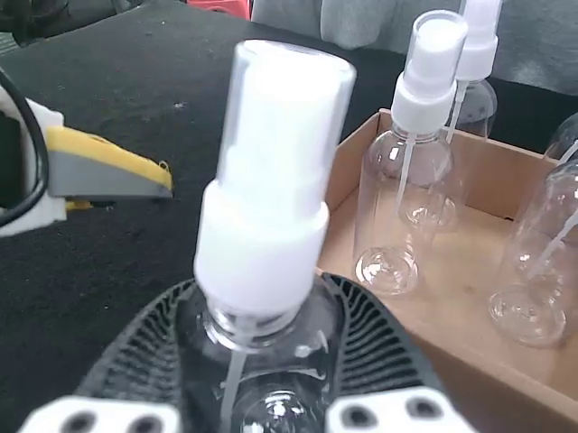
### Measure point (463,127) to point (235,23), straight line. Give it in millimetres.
385 mm

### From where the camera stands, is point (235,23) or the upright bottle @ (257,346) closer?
The upright bottle @ (257,346)

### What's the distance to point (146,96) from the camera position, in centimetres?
40.2 cm

